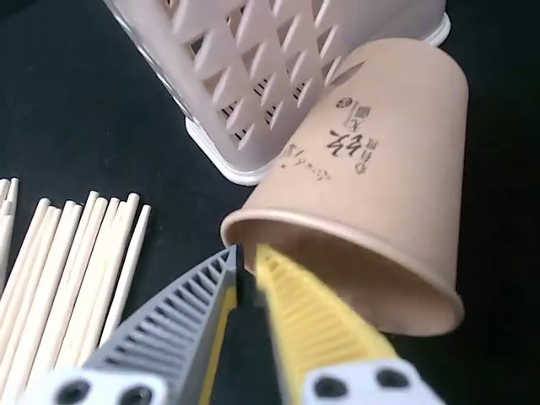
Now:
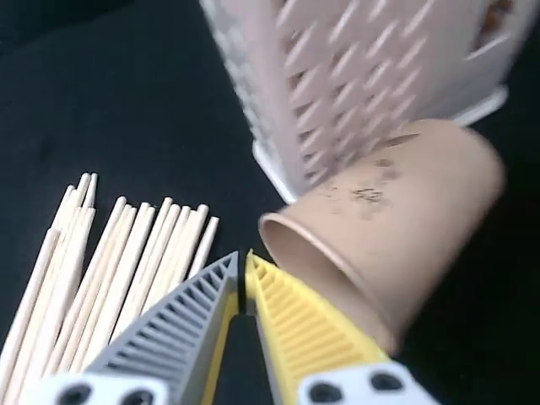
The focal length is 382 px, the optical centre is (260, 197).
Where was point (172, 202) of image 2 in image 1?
[98, 195]
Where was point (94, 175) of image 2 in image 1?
[15, 179]
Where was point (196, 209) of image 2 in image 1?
[125, 200]
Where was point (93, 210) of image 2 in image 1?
[11, 217]
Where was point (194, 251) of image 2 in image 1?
[126, 245]
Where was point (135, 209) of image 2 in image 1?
[59, 210]
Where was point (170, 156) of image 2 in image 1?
[96, 147]
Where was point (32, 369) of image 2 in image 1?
out of view
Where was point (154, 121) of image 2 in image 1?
[77, 113]
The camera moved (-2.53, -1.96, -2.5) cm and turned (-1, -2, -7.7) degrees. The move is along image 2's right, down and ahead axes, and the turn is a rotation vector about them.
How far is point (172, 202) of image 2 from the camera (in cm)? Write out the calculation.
Same point in image 1: (98, 195)
Lens distortion: small
Corrected for the turn = (98, 195) rotated by (1, 2, 7.7) degrees = (116, 168)
Parallax in x = 116 - 172 = -56 px
Pixels from centre = 116 - 260 = -144 px
Depth = (focal length × move right - pixels from centre × move ahead) / parallax = (382 × (-2.53) - (-144) × (-2.5)) / (-56) = (-966.46 - 360) / (-56) = -1326.46 / (-56) = 23.7 cm
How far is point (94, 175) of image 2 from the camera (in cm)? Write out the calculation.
Same point in image 1: (15, 179)
Lens distortion: small
Corrected for the turn = (15, 179) rotated by (1, 2, 7.7) degrees = (38, 142)
Parallax in x = 38 - 94 = -56 px
Pixels from centre = 38 - 260 = -222 px
Depth = (focal length × move right - pixels from centre × move ahead) / parallax = (382 × (-2.53) - (-222) × (-2.5)) / (-56) = (-966.46 - 555) / (-56) = -1521.46 / (-56) = 27.2 cm
